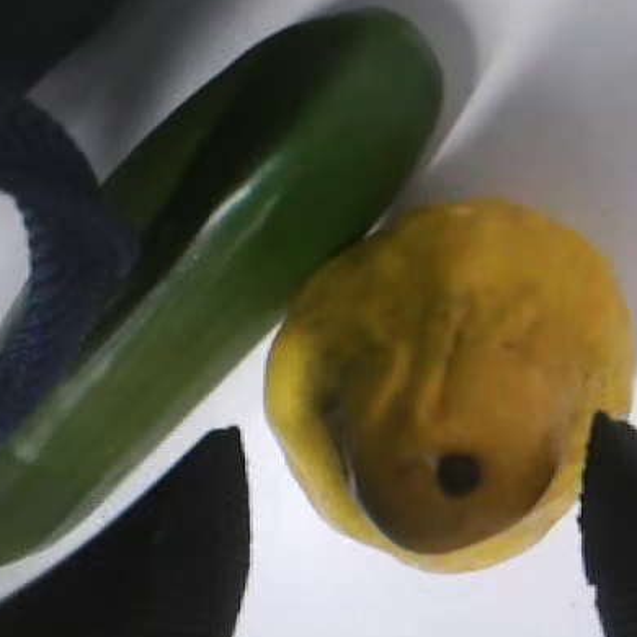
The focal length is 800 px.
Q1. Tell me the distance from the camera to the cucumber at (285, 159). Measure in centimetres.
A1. 14.8 centimeters

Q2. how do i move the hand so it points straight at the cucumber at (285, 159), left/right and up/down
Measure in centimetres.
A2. left 2.3 centimeters / up 3.7 centimeters

